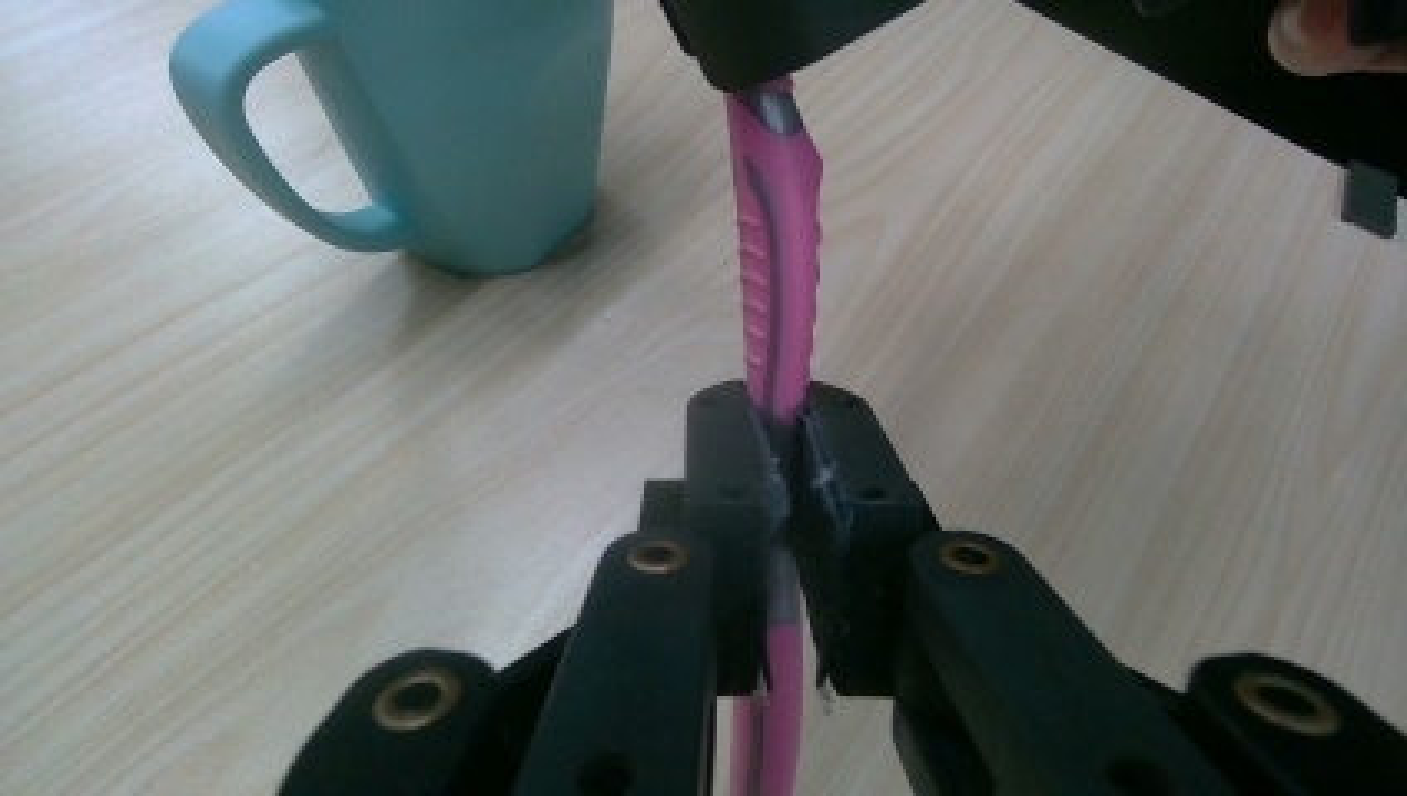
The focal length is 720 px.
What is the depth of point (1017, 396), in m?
0.239
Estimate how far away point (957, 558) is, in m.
0.071
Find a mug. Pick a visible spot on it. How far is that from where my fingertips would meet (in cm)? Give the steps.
Where the fingertips would meet: pixel (765, 446), depth ≈ 11.4 cm
Mug: pixel (456, 81), depth ≈ 16.8 cm
Forward = object depth − fingertip depth = 16.8 − 11.4 = 5.4 cm
Right of the fingertips ≈ -6.8 cm
Down from the fingertips ≈ -8.2 cm
Straight-line distance = √(forward² + right² + down²) = √(5.4² + (-6.8)² + (-8.2)²) = 11.9 cm
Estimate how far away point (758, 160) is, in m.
0.081
